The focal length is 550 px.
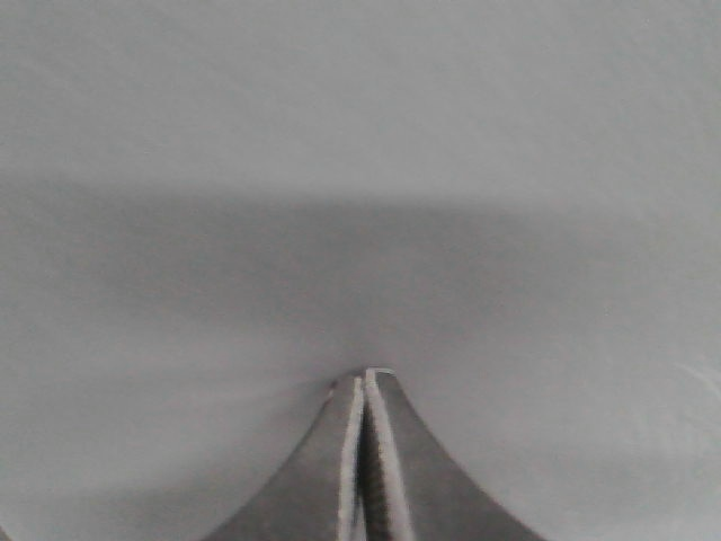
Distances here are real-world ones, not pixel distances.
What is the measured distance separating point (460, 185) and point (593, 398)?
5.7cm

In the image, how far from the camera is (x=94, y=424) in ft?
0.37

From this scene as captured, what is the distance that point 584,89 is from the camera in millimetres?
113

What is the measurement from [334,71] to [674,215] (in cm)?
7.7

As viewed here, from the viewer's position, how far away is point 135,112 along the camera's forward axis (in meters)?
0.10

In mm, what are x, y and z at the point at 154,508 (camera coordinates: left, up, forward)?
(45, -53, 118)

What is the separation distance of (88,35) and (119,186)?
0.088 ft

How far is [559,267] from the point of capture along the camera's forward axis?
121 millimetres

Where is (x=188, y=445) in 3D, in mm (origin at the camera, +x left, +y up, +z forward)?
(37, -39, 117)

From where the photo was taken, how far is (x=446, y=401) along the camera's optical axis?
12.6 centimetres

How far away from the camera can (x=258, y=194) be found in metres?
0.11

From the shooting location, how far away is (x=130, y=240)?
4.30 inches

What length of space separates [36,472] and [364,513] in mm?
67

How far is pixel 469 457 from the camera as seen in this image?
13.0 centimetres

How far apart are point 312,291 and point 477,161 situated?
0.04m

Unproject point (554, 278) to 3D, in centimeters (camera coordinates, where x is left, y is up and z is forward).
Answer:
(-4.2, -0.4, 12.1)

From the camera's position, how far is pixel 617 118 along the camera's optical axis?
0.12 metres

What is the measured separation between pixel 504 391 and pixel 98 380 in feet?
0.28
